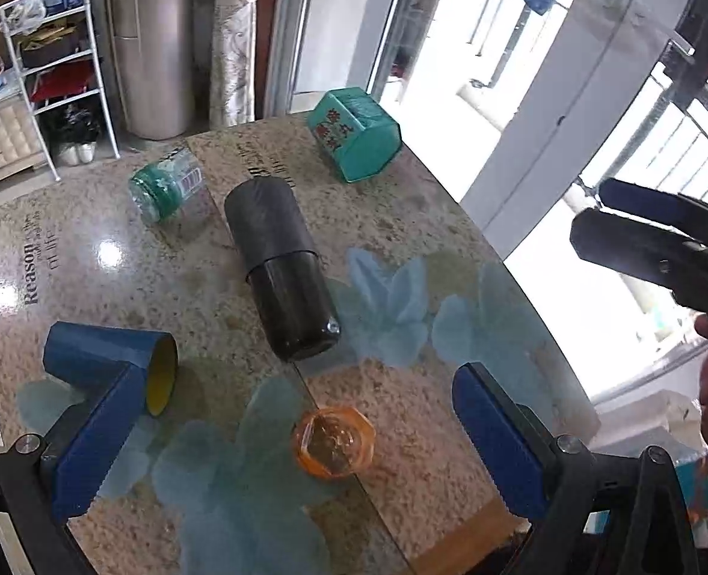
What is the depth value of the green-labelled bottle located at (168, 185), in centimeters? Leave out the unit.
34.2
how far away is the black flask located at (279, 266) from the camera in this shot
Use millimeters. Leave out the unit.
316
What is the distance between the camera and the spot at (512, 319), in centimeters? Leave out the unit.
44.4
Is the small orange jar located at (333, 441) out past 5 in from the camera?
Yes
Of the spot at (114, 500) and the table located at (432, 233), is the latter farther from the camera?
Yes
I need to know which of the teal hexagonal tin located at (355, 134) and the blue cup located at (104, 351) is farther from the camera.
teal hexagonal tin
